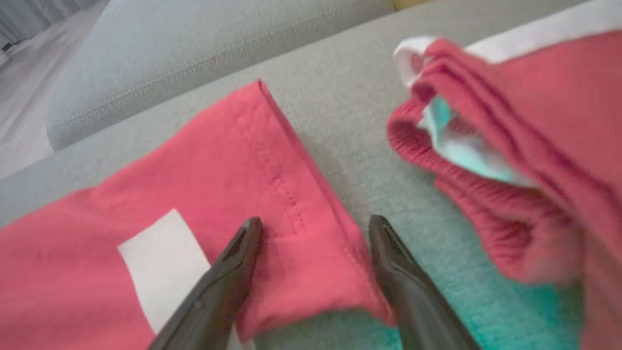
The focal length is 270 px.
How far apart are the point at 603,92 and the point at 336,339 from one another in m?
0.11

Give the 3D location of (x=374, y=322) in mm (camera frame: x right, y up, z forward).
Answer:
(20, -48, 82)

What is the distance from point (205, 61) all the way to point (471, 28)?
0.30 m

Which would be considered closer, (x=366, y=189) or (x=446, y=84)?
(x=446, y=84)

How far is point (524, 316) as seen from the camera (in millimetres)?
75

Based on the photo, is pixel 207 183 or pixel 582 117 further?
pixel 207 183

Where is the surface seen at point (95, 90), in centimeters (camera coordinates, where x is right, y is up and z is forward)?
(-29.5, 11.6, 36.8)

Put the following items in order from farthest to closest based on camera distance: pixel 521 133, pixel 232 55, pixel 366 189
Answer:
pixel 232 55
pixel 366 189
pixel 521 133

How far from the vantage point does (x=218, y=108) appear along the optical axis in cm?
12.0

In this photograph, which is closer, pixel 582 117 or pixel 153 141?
pixel 582 117

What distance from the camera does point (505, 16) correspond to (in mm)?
202

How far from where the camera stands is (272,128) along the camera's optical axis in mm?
111

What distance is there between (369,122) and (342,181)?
4.2 centimetres

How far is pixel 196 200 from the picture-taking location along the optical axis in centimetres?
11.5

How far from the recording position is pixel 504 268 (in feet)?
0.23

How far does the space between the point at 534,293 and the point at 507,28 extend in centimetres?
18.7

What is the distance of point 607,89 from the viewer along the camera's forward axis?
81mm

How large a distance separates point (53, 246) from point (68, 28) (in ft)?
10.80

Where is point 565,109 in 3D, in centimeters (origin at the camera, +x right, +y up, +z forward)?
(6.9, 1.8, 7.2)

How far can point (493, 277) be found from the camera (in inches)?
3.29

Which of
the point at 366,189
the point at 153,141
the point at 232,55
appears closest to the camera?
the point at 366,189

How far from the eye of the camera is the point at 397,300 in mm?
74

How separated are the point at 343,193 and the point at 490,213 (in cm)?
5.6
